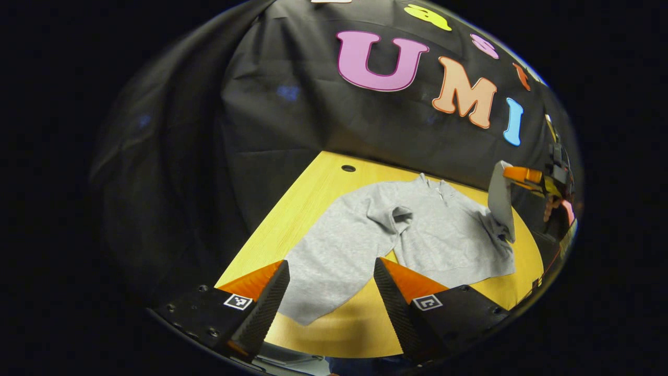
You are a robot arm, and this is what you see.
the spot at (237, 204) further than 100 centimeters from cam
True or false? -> false
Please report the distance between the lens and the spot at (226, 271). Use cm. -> 20.7 centimeters
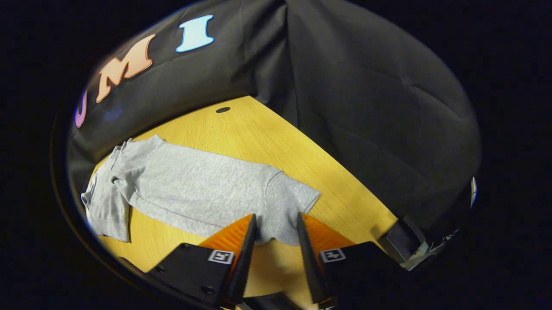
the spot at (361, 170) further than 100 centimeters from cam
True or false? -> false
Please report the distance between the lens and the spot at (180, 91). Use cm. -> 41.2 centimeters
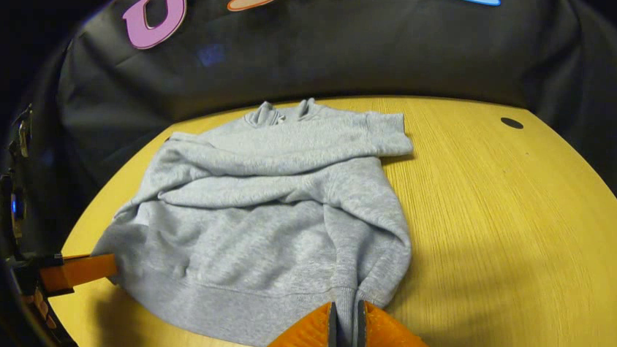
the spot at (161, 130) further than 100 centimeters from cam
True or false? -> false
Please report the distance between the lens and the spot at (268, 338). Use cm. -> 13.0 centimeters
